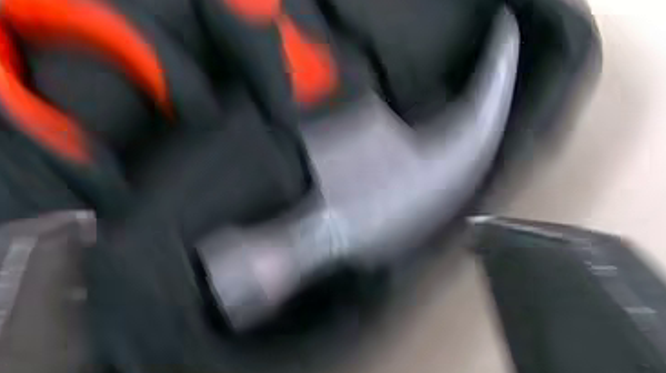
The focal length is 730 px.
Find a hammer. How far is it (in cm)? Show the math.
Location: (393, 181)
Opposite edges: (205, 274), (513, 96)
Size in the image = √((513 − 205)² + (274 − 96)²) = 356 px
True size ≈ 9.3 cm
Distance from the camera = focal length × true size ÷ size in the image = 730 × 9.3 ÷ 356 = 19.1 cm
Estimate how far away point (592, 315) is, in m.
0.07
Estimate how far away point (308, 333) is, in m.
0.18
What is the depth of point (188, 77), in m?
0.21
